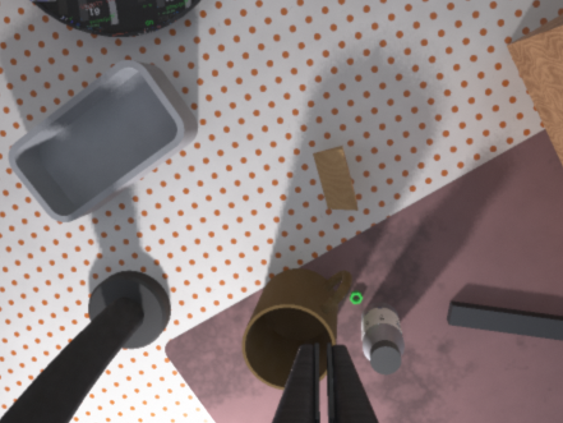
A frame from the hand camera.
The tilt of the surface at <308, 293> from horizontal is 90°.
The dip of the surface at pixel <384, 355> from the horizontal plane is 0°.
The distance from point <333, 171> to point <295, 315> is 17.4 cm.
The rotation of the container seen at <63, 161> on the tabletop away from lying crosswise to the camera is 35°.
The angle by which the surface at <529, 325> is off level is 0°.
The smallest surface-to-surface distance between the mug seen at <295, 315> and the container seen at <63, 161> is 17.2 cm.
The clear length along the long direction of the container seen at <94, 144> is 16.2 cm.
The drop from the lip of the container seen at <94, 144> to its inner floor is 3.7 cm.
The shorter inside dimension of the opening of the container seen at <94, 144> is 8.1 cm.
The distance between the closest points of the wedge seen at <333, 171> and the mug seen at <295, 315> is 6.2 cm.
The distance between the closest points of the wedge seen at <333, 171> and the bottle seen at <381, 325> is 11.8 cm.
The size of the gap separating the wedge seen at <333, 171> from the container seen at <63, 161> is 12.5 cm.
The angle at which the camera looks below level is 75°.
